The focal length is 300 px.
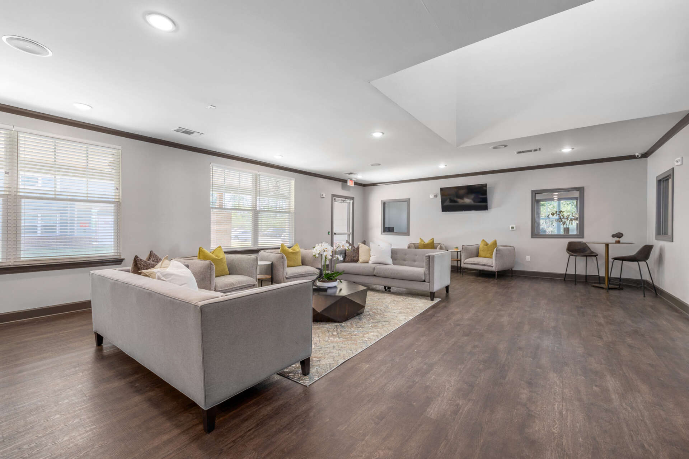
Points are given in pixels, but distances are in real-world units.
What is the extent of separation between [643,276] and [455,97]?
524 centimetres

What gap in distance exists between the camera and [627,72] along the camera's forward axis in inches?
126

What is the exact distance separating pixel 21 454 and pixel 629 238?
855 centimetres

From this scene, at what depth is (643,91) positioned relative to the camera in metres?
3.38

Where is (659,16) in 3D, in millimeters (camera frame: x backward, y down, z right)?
(-2586, -1820, 2683)

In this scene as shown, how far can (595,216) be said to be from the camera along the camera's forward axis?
6305 millimetres

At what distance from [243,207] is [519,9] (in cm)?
530

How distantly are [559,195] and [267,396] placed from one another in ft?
24.0

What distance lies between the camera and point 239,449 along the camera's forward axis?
151 cm

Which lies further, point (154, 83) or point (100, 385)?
point (154, 83)

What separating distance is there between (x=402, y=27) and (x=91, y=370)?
344 cm

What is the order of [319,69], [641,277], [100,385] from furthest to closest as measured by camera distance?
[641,277] → [319,69] → [100,385]

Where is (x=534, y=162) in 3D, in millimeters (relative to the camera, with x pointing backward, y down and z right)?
(-6570, -1443, 4118)

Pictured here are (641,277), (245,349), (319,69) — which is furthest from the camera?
(641,277)

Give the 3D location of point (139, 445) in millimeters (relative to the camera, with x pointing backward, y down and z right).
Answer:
(-1537, 1094, -1038)

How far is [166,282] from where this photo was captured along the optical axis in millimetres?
2178

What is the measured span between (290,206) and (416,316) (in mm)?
4242

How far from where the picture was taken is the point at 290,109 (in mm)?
3572

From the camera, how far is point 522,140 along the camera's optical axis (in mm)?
4832

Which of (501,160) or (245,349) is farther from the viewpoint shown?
(501,160)

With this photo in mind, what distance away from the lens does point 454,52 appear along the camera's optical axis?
326cm

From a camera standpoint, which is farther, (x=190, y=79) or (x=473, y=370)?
(x=190, y=79)

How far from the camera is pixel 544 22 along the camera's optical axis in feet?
9.30
